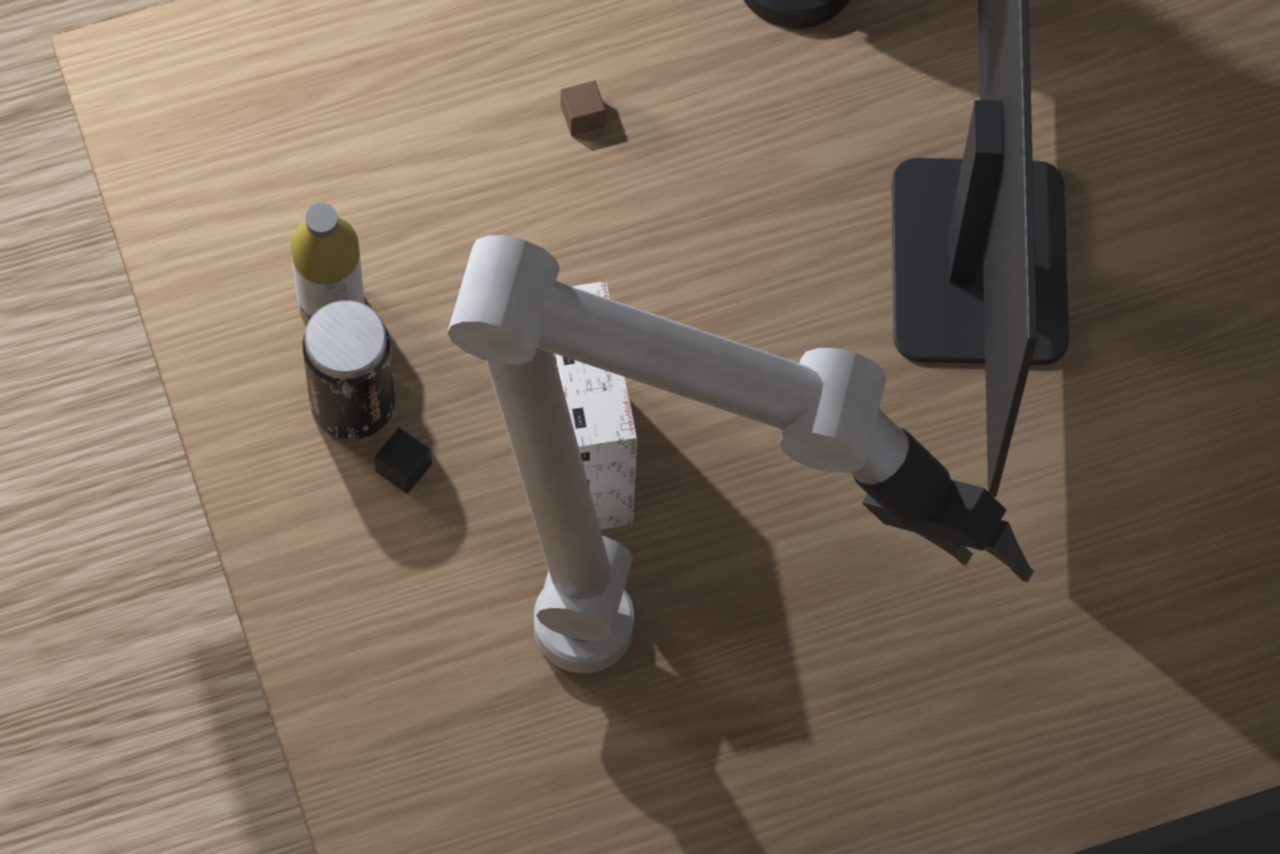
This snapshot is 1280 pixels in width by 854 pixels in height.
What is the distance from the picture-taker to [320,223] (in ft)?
12.27

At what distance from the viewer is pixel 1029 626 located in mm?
3793

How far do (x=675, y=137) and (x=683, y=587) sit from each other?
18.88 inches

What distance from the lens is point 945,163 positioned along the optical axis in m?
3.98

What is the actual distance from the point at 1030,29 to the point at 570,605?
0.83m

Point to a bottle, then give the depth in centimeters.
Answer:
(325, 261), 377.1 centimeters

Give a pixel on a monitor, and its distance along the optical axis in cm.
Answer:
(985, 240), 384.5 cm

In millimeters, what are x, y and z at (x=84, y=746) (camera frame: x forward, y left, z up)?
(4717, 650, -374)

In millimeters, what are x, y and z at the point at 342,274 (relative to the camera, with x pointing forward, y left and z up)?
(3791, 280, 143)

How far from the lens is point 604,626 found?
365.8 cm

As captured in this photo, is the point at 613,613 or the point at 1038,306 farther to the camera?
the point at 1038,306

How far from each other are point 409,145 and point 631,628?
0.57 meters

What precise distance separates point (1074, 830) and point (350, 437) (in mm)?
778

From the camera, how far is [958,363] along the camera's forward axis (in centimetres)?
390.3

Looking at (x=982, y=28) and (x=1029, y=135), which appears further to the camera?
(x=982, y=28)

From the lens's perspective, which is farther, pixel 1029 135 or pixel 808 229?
pixel 808 229

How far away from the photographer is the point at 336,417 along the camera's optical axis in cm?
380.9

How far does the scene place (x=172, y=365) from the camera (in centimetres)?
388.6

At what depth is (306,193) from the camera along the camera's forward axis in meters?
3.96
